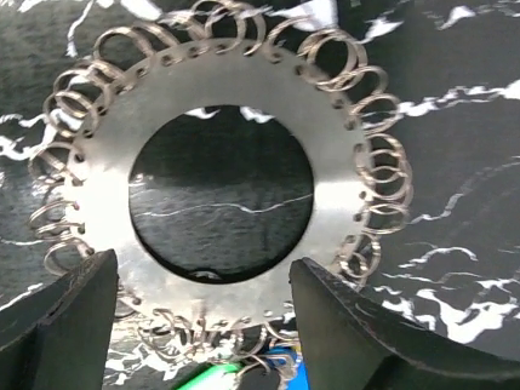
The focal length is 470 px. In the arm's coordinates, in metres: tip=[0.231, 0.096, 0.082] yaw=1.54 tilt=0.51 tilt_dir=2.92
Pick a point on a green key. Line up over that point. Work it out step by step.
Green key: pixel (206, 389)
Going straight down, the gripper lands at: (191, 191)
Offset right in the image ~ 0.007 m
Offset up in the image ~ -0.112 m
Image right, in the arm's axes = (cos(yaw), sin(yaw)) = (cos(1.54), sin(1.54)) = (0.031, 1.000)
Image up, in the arm's axes = (-sin(yaw), cos(yaw)) = (-1.000, 0.031)
Move = offset right * image right + offset up * image up = 0.007 * (0.031, 1.000) + (-0.112) * (-1.000, 0.031) = (0.112, 0.004) m
Target = tip + move = (0.231, 0.096) + (0.112, 0.004) = (0.343, 0.100) m
Length of the move = sqrt(0.112**2 + 0.004**2) = 0.112 m
Lined up before moving (within 0.02 m)? 0.112 >= 0.02, so no
